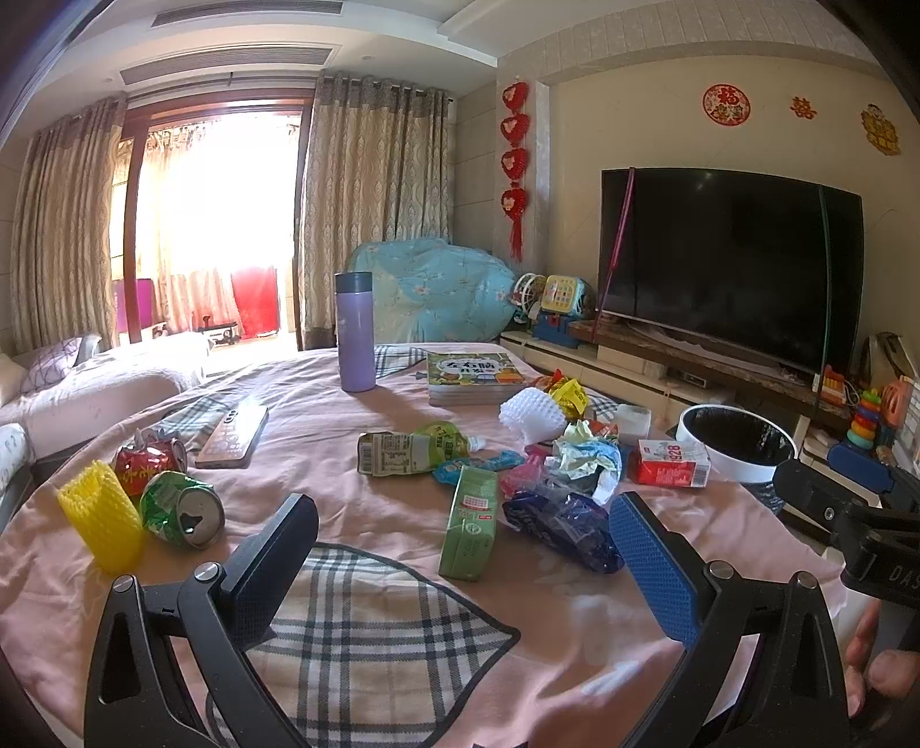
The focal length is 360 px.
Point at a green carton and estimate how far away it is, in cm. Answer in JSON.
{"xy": [470, 522], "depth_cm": 22.8}
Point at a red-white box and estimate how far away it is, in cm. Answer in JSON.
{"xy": [667, 464], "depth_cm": 32.4}
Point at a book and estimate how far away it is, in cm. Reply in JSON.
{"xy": [475, 374], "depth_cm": 58.0}
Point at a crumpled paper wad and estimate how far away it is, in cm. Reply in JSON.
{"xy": [590, 461], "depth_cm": 29.8}
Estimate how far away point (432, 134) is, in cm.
220.5
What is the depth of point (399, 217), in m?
2.353
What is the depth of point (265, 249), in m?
2.857
